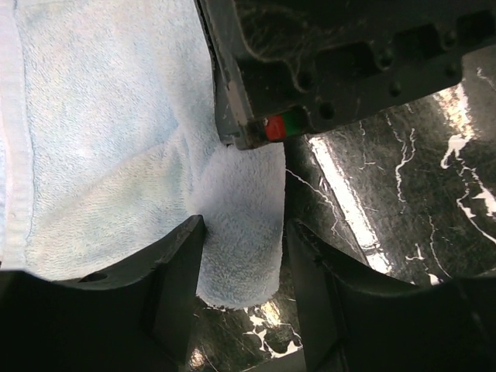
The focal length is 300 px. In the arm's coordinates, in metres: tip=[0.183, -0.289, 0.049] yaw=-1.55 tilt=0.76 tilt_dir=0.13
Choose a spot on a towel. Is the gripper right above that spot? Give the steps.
Towel: at (114, 153)
Going straight down, the gripper lands at: (245, 228)
Gap right in the picture: about -0.081 m
Gap up in the picture: about 0.037 m
Picture right, in the arm's axes = (cos(yaw), sin(yaw)) = (cos(-1.55), sin(-1.55)) = (0.021, -1.000)
Picture up, in the arm's axes = (-sin(yaw), cos(yaw)) = (1.000, 0.021)
Move = gap right * picture right + gap up * picture up = -0.081 * (0.021, -1.000) + 0.037 * (1.000, 0.021) = (0.035, 0.082) m
New position = tip + move = (0.183, -0.289) + (0.035, 0.082) = (0.218, -0.207) m
Length of the move = sqrt(0.035^2 + 0.082^2) = 0.089 m
Lined up (within 0.02 m)? 0.089 >= 0.02, so no
